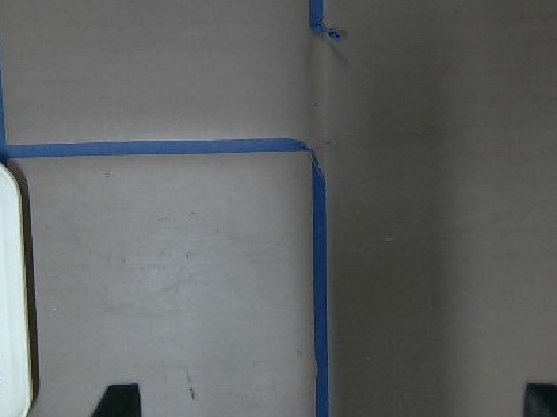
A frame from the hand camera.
Q1. What depth would a depth sensor at the camera report for point 420,339 (cm)? Tell me briefly.
A1. Around 49.4 cm.

Q2. What's the camera's distance to point 31,310 (cm)? Tell me briefly.
A2. Somewhere near 49.6 cm.

Q3. For this image, determine the depth of point 376,240. [cm] Tell me briefly.
A3. Maybe 48.1 cm.

Q4. Depth estimate for point 403,257, please. [cm] Tell me briefly.
A4. Around 48.3 cm.

Q5. Please report the distance between the lens and point 473,11. [cm] Answer in a sentence.
A5. Its depth is about 45.0 cm.

Q6. what's the real distance point 138,126 to point 376,240
[cm] Tell me briefly.
A6. ~19.9 cm

